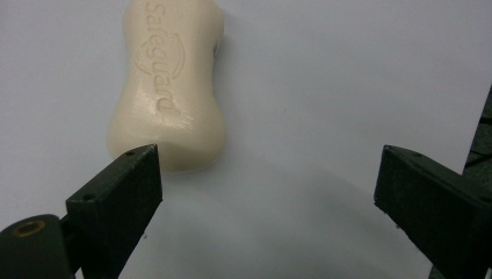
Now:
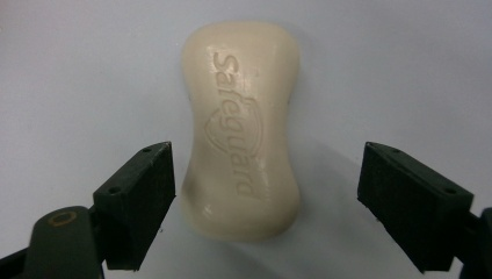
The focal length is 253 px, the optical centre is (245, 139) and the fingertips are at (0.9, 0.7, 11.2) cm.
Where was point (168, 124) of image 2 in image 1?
[110, 86]
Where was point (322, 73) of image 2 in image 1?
[250, 44]
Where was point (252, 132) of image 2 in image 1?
[174, 59]
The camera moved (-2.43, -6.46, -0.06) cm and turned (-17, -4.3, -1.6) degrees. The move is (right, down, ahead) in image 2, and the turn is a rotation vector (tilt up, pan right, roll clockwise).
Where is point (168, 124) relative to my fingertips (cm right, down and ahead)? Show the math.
Match in image 1: (110, 86)
Lens distortion: small
Without the rotation = (110, 86) rotated by (17, 4.3, 1.6) degrees = (122, 0)
Parallax in y = 0 − 124 = -124 px
Pixels from centre = 0 − 139 = -139 px
Depth = (focal length × move down − pixels from centre × move ahead) / parallax = (253 × (-6.46) − (-139) × (-0.06)) / (-124) = (-1634.38 − 8.34) / (-124) = -1642.72 / (-124) = 13.2 cm
Right of the camera = (x − centre x) × depth / focal length = (168 − 245) × 13.2 / 253 = -4.0 cm
Down from the camera = (y − centre y) × depth / focal length = (124 − 139) × 13.2 / 253 = -0.8 cm
Offset = (right, down, depth) − fingertips = (-4.0, -0.8, 13.2) − (0.9, 0.7, 11.2) = (-4.9, -1.5, 2.0) cm
Would closing now pinch that exact spot? no
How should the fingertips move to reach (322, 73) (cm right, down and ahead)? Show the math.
Match in image 1: (250, 44)
Lens distortion: small
Without the rotation = (250, 44) rotated by (17, 4.3, 1.6) degrees = (276, -56)
Parallax in y = -56 − 73 = -129 px
Pixels from centre = -56 − 139 = -195 px
Depth = (focal length × move down − pixels from centre × move ahead) / parallax = (253 × (-6.46) − (-195) × (-0.06)) / (-129) = (-1634.38 − 11.7) / (-129) = -1646.08 / (-129) = 12.8 cm
Right of the camera = (x − centre x) × depth / focal length = (322 − 245) × 12.8 / 253 = 3.9 cm
Down from the camera = (y − centre y) × depth / focal length = (73 − 139) × 12.8 / 253 = -3.3 cm
Offset = (right, down, depth) − fingertips = (3.9, -3.3, 12.8) − (0.9, 0.7, 11.2) = (3.0, -4.0, 1.6) cm
Would closing now pinch that exact spot? no
